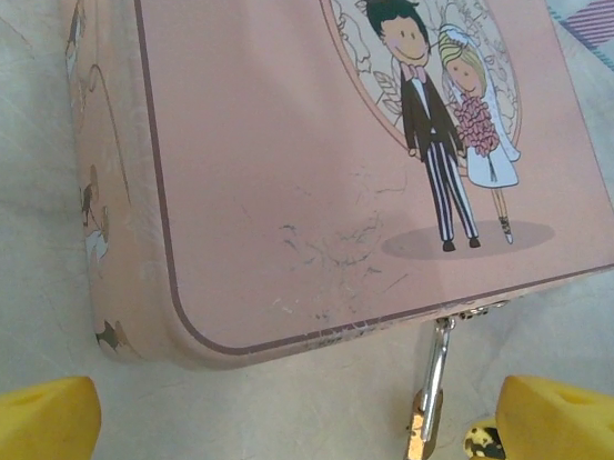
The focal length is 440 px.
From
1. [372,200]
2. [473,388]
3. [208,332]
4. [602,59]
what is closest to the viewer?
[208,332]

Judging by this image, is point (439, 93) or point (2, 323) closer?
point (2, 323)

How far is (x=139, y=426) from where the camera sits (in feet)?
0.499

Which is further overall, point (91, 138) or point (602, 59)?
point (602, 59)

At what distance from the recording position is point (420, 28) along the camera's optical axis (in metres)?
0.166

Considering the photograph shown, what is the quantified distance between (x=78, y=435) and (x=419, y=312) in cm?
9.2

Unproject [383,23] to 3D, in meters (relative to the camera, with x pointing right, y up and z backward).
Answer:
(0.027, 0.071, -0.152)

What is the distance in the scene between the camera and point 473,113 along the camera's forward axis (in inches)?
6.88

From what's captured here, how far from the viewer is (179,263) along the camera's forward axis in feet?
0.300

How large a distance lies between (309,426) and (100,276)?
0.113m

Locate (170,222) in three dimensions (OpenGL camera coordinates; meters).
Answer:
(-0.029, 0.002, -0.093)

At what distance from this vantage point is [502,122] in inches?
7.36

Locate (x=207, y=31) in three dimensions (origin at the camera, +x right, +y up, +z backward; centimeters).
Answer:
(-2.5, 5.0, -10.9)

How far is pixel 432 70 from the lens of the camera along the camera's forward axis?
0.164 m

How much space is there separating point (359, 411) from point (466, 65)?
0.164m

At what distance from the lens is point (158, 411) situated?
157 mm

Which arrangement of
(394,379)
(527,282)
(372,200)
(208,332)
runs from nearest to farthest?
(208,332), (372,200), (527,282), (394,379)

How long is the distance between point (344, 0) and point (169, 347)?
0.390ft

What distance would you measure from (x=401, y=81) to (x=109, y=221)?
105mm

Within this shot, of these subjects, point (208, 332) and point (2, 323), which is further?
point (2, 323)

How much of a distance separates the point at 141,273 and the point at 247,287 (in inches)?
0.92

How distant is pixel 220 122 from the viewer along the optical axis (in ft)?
0.344

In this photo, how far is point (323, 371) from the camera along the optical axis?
20.4cm
